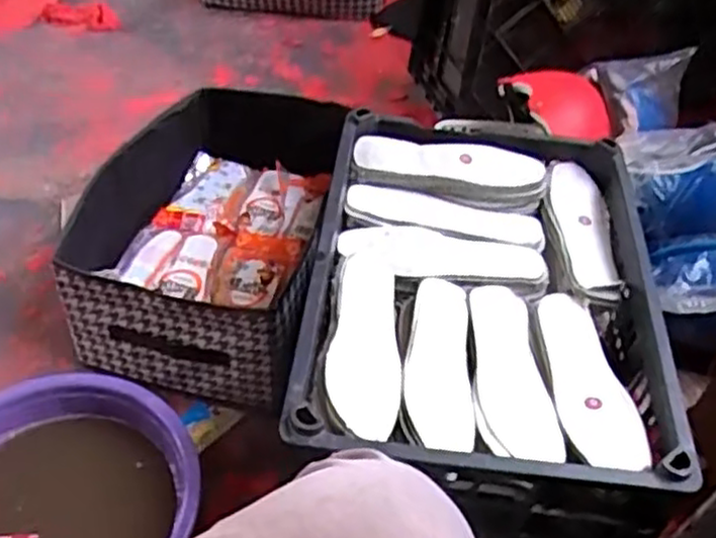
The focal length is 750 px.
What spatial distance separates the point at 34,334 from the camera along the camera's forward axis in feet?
3.349

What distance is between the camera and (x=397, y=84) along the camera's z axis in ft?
4.899

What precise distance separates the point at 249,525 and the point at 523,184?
642 millimetres

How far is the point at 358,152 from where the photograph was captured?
0.904 m

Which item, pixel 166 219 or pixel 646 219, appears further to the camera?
pixel 166 219

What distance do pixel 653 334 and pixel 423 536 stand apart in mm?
469

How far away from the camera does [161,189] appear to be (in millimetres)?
1151

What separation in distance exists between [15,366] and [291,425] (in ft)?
1.882

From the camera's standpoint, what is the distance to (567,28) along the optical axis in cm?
129.9

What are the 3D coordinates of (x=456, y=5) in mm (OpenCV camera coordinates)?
(163, -436, 1242)

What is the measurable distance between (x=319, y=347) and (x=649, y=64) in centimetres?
76.8

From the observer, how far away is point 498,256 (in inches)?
33.69

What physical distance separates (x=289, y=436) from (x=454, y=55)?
2.844 feet

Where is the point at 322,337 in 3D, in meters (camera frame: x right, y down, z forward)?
(-0.035, 0.067, 0.739)

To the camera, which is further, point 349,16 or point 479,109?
point 349,16

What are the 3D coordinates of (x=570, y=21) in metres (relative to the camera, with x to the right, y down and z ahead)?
(0.368, -0.428, 1.297)

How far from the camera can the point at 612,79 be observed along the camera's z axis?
1178 millimetres

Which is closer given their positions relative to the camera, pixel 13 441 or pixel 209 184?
pixel 13 441

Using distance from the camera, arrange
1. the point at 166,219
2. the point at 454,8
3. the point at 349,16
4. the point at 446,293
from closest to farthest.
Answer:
the point at 446,293
the point at 166,219
the point at 454,8
the point at 349,16

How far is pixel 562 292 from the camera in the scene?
0.812 metres

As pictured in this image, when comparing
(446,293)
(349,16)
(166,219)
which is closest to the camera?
(446,293)

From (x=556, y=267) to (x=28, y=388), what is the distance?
61.1 cm

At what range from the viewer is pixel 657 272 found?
0.905m
